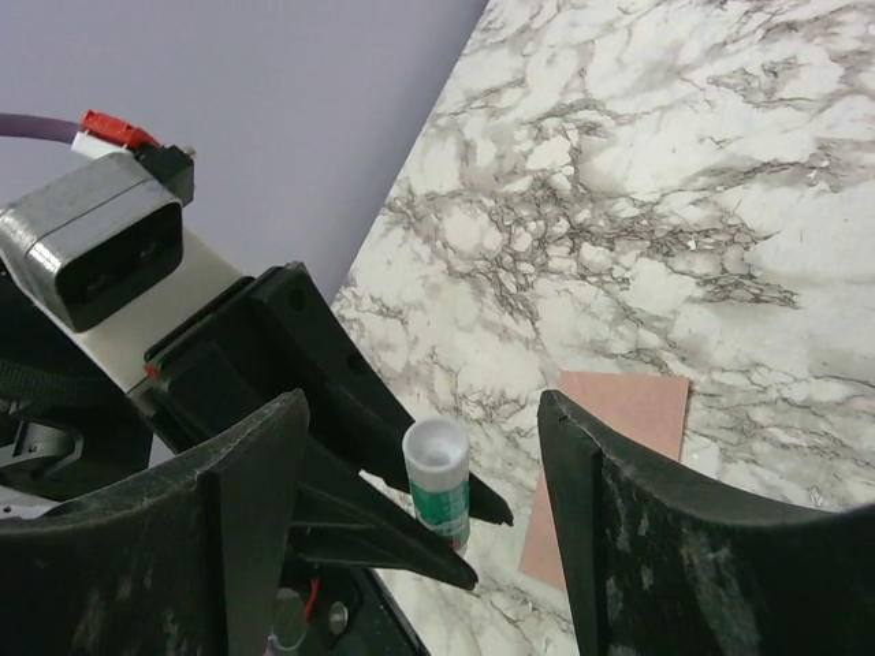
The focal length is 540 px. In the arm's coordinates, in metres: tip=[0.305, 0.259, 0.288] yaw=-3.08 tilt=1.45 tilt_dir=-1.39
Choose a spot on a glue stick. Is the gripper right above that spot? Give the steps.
Glue stick: pixel (435, 450)
Going straight down, the gripper lands at: (747, 528)
Error right in the image ≈ -0.015 m
Error up in the image ≈ -0.005 m (measured in the arm's xy plane; from this camera angle, the point appears above the landing spot)
Image right, in the arm's axes = (cos(yaw), sin(yaw)) = (cos(-3.08), sin(-3.08)) = (-0.998, -0.062)
Image up, in the arm's axes = (-sin(yaw), cos(yaw)) = (0.062, -0.998)
Move = error right × image right + error up × image up = -0.015 × (-0.998, -0.062) + (-0.005) × (0.062, -0.998) = (0.015, 0.006) m
Target = tip + move = (0.305, 0.259) + (0.015, 0.006) = (0.320, 0.265) m
Length of the move = √(0.015² + 0.006²) = 0.016 m
Lined up (within 0.02 m)? 0.016 < 0.02, so yes
